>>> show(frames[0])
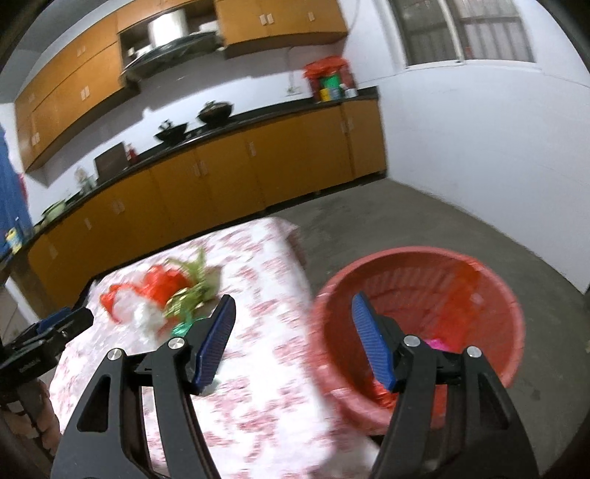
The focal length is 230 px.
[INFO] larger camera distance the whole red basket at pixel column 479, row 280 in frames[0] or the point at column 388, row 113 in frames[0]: The point at column 388, row 113 in frames[0].
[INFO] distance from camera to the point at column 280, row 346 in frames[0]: 0.24 m.
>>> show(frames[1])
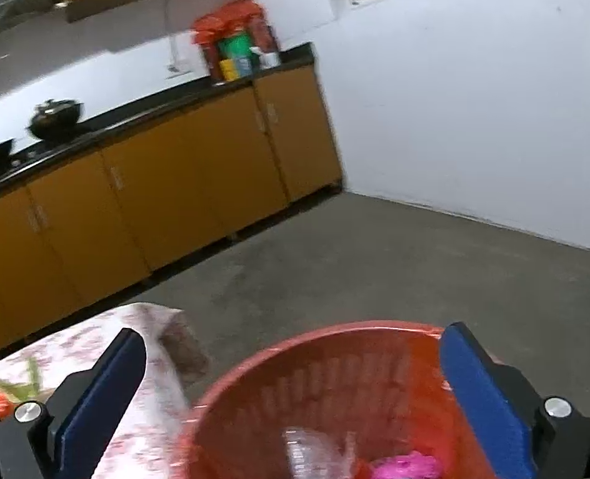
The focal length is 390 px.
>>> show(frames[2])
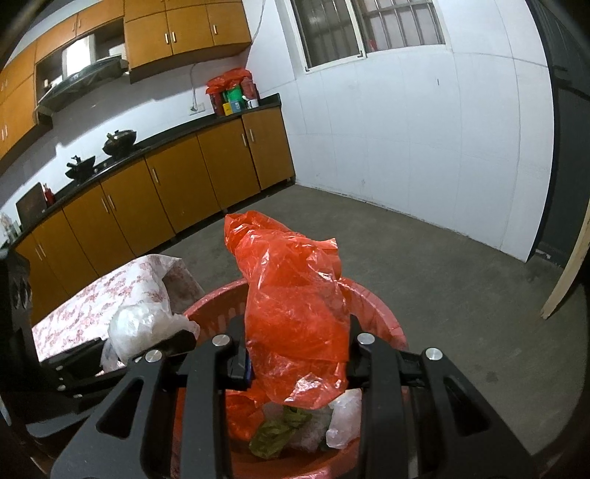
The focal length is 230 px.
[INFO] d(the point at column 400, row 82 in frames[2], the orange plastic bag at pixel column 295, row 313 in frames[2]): 1.27 m.
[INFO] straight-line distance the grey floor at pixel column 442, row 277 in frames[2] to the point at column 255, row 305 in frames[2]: 0.99 m.
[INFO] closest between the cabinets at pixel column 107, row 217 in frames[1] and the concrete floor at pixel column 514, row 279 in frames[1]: The concrete floor.
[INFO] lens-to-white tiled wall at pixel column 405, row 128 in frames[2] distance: 1.00 m.
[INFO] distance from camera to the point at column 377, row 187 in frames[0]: 1.84 m.
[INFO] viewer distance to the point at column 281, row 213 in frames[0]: 1.84 m.
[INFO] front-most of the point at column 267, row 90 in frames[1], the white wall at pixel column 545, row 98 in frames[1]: The white wall at pixel column 545, row 98 in frames[1].
